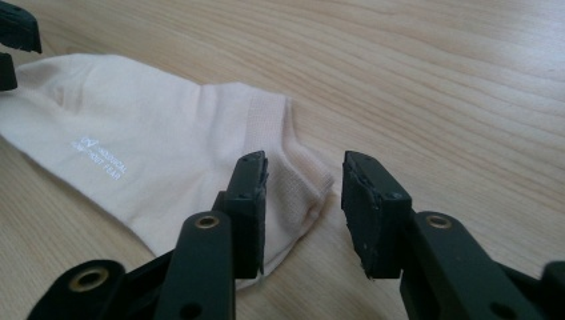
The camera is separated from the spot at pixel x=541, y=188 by 11.4 centimetres.
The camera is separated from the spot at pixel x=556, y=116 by 12.8 centimetres.
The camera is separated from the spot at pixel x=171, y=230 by 11.4 centimetres.
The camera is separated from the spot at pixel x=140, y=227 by 12.8 centimetres.
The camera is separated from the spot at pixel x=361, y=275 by 11.0 centimetres.
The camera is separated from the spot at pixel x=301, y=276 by 11.3 centimetres.
